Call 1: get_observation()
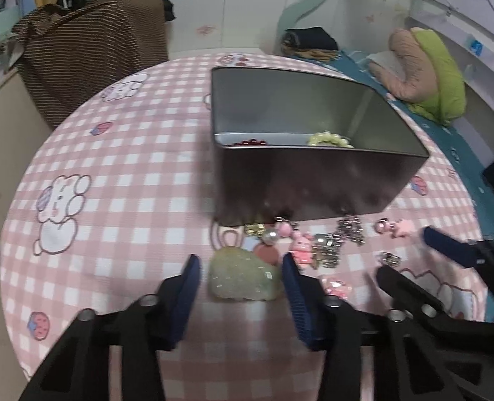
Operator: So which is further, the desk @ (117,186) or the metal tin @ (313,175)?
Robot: the desk
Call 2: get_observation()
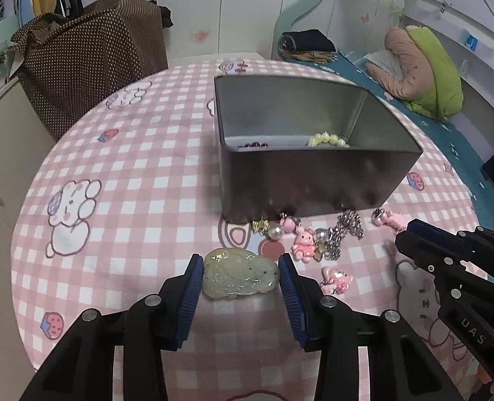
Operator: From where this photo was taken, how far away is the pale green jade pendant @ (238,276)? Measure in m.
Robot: 0.119 meters
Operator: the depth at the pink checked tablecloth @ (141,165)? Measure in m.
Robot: 0.184 meters
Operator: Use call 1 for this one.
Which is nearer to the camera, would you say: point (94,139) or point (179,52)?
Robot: point (94,139)
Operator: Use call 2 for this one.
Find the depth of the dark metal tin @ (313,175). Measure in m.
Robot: 0.124 meters
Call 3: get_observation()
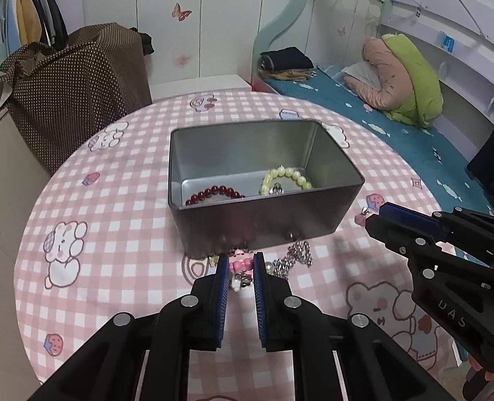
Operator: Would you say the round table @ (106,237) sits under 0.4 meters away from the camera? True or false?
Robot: true
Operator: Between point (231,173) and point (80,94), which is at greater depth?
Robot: point (80,94)
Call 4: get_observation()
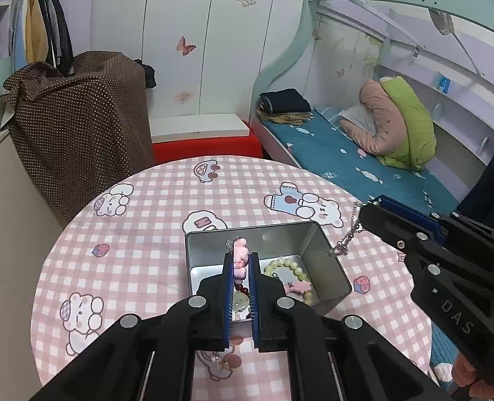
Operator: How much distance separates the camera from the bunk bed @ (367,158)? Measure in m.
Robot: 1.225 meters
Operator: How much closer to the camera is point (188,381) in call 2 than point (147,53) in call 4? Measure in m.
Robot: 0.959 meters
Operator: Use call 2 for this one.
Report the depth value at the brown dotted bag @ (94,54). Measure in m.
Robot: 0.465 meters
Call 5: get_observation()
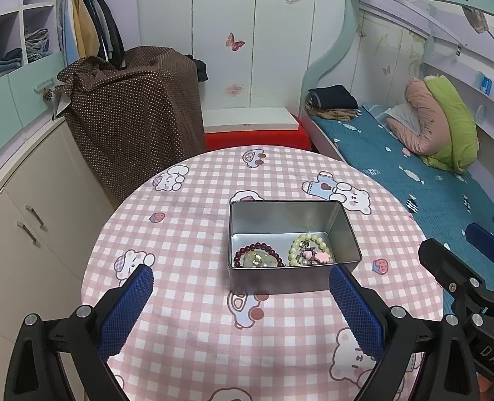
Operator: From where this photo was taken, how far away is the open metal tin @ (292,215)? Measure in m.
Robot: 0.289 meters
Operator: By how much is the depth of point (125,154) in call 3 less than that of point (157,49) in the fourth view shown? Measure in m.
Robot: 0.798 meters
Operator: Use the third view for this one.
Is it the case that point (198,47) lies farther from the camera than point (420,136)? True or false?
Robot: true
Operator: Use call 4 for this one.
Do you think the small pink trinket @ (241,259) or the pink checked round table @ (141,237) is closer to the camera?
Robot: the small pink trinket
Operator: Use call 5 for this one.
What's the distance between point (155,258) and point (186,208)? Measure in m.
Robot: 0.104 meters
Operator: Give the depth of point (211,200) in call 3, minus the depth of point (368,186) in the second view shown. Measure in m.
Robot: 0.075 meters
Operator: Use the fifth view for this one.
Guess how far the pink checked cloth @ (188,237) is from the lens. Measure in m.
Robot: 0.313 meters
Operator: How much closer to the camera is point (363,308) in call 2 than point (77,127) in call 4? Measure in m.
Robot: 0.435 meters
